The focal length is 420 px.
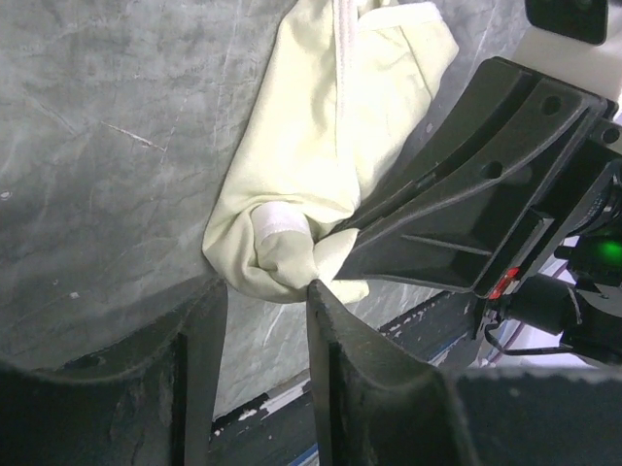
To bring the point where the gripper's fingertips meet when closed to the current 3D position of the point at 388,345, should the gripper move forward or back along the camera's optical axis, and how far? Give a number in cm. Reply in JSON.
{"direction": "back", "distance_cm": 6.0}

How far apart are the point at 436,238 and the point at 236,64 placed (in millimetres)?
117

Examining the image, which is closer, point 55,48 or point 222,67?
point 55,48

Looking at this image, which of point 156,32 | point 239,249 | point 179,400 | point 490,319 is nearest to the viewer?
point 179,400

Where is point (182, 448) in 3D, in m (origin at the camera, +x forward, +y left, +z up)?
(0.086, 0.027, -0.046)

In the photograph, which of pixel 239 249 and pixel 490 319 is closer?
pixel 239 249

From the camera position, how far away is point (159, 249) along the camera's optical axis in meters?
0.14

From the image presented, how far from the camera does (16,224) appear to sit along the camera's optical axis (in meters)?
0.10

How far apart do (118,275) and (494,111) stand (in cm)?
16.9

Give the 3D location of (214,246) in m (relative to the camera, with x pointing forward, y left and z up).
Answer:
(0.152, 0.036, -0.005)

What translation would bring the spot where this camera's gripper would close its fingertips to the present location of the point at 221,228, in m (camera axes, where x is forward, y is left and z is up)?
(0.005, 0.017, 0.020)

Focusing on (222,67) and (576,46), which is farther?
(576,46)

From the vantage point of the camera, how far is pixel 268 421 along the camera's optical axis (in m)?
0.22

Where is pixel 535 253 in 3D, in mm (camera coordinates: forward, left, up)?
(204, -105, -10)

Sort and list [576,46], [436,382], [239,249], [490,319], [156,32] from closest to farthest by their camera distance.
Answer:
[436,382]
[156,32]
[239,249]
[576,46]
[490,319]

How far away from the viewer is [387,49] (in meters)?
0.18

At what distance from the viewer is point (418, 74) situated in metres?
0.20

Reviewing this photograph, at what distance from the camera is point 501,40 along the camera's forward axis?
30.0cm

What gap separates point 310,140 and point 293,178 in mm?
17

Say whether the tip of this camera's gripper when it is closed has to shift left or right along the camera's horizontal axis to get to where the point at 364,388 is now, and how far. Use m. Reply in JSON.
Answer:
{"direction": "right", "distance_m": 0.023}

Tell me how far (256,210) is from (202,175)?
0.02m

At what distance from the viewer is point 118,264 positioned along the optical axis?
5.11 inches

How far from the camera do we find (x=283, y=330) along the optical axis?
208mm

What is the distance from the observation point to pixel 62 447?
4.5 centimetres

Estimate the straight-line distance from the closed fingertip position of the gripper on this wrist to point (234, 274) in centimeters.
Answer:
1.2

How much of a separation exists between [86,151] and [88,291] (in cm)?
4.3
